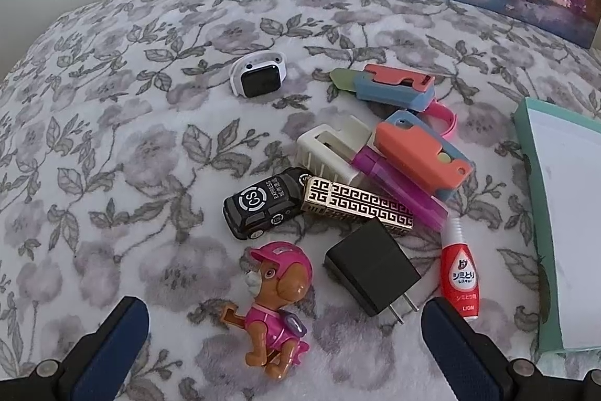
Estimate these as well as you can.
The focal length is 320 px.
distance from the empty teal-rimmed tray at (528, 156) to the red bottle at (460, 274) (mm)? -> ~140 mm
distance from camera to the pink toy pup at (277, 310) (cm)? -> ~19.1 cm
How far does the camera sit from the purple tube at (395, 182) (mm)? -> ~214 mm
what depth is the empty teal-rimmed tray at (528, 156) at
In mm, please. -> ~225 mm
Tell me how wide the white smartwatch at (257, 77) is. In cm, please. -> ~5.7 cm
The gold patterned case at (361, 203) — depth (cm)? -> ~21.7 cm
